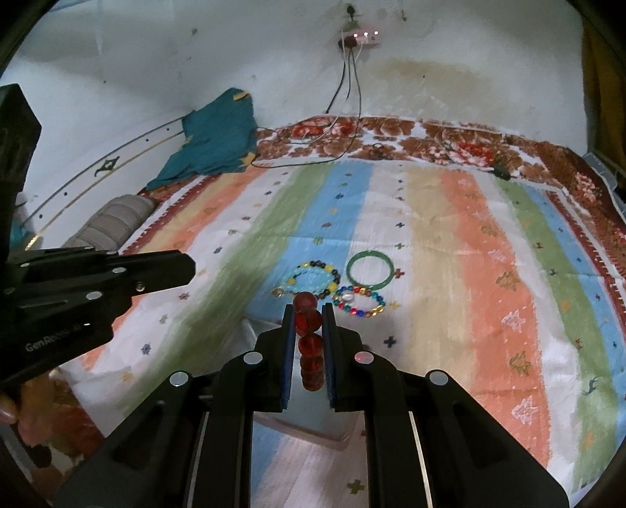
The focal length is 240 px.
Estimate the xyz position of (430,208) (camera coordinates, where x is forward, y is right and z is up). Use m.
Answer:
(0.460, 0.250, 0.100)

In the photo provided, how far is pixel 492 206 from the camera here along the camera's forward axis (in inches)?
17.41

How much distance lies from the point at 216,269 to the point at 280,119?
90.0cm

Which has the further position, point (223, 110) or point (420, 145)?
point (223, 110)

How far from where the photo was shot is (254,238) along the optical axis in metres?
0.460

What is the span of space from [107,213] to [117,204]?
5.1cm

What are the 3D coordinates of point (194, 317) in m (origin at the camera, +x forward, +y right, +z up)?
(0.323, -0.178, -0.093)

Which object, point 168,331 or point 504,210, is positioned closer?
point 168,331

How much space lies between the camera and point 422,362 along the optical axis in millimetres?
233

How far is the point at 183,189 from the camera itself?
2.459ft

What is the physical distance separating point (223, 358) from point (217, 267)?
0.184 meters

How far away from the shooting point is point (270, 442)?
7.26 inches

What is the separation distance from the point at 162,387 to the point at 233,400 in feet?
0.081

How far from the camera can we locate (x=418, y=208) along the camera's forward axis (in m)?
0.468

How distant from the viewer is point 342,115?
0.911 metres

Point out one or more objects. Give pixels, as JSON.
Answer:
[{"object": "red bead bracelet", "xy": [309, 340]}]

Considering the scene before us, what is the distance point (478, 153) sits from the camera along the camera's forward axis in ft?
2.079

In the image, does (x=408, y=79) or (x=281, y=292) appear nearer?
(x=281, y=292)
